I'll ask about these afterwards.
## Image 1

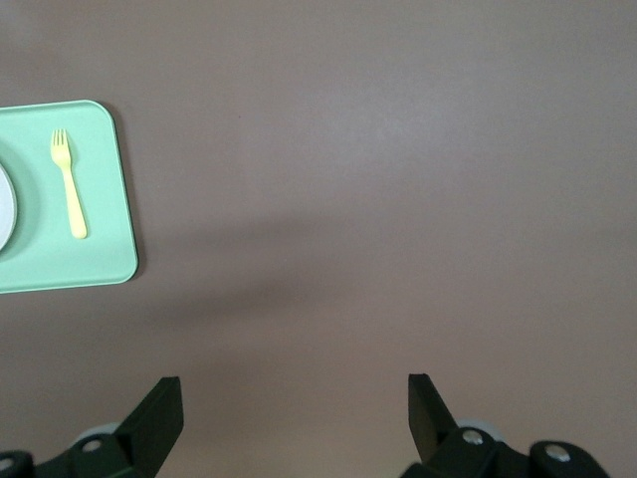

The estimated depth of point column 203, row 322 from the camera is 59.4 centimetres.
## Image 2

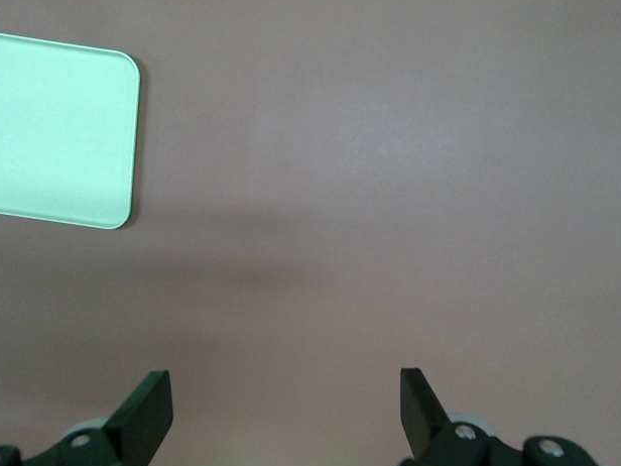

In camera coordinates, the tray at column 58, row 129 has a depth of 59.0 centimetres.
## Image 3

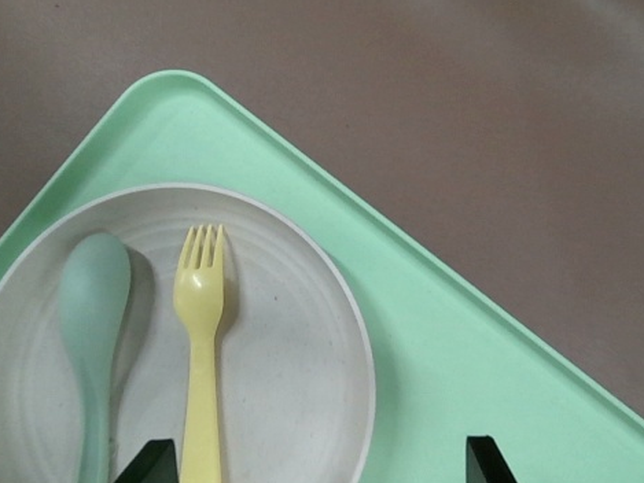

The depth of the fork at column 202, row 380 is 26.1 centimetres.
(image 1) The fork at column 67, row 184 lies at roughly 55.7 centimetres from the camera.
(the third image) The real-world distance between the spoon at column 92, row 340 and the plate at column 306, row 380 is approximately 10.2 centimetres.
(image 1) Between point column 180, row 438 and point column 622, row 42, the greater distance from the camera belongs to point column 180, row 438.
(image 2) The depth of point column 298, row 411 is 65.6 centimetres.
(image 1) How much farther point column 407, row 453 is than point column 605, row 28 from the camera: 11.8 centimetres.
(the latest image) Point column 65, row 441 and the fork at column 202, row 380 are 7.6 centimetres apart.
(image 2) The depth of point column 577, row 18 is 54.9 centimetres.
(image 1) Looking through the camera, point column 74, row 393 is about 62.0 centimetres away.
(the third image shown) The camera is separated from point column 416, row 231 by 27.5 centimetres.
